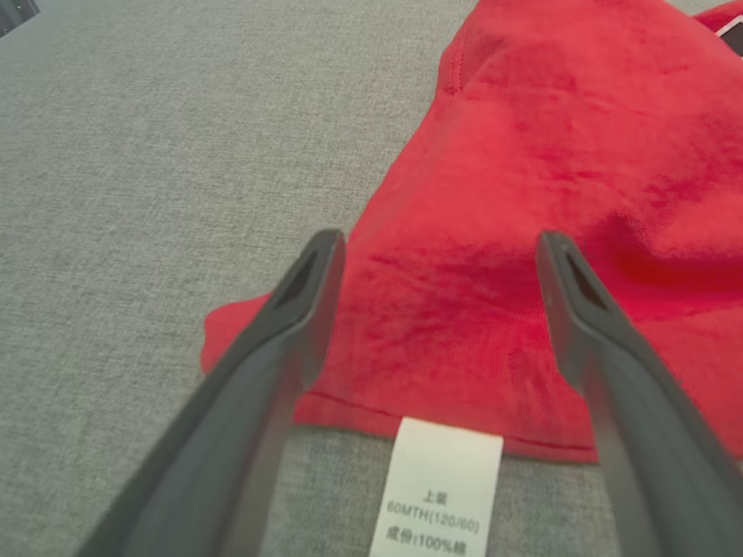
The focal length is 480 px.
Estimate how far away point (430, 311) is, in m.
0.129
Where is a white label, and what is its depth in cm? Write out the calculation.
Position in the image: (446, 457)
Edge pixels: (383, 489), (492, 511)
Span in the image = √((492 − 383)² + (511 − 489)²) = 111 px
Real span ≈ 2.6 cm
Distance = focal length × real span ÷ span in the image = 480 × 2.6 ÷ 111 = 11.2 cm
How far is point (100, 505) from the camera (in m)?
0.116
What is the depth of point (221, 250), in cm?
16.3
